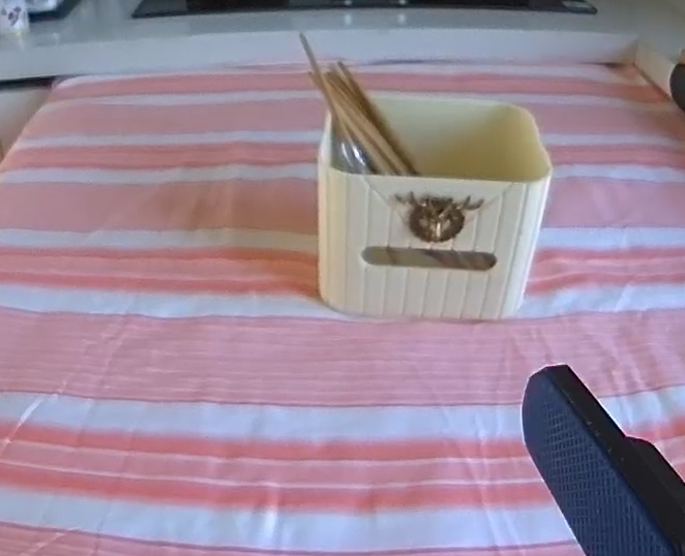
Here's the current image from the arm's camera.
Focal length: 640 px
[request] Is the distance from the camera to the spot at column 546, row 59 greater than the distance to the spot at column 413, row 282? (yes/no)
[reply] yes
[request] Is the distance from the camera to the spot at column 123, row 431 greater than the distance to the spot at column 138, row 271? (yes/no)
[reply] no
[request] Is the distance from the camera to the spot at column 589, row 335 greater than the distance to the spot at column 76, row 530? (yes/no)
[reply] yes
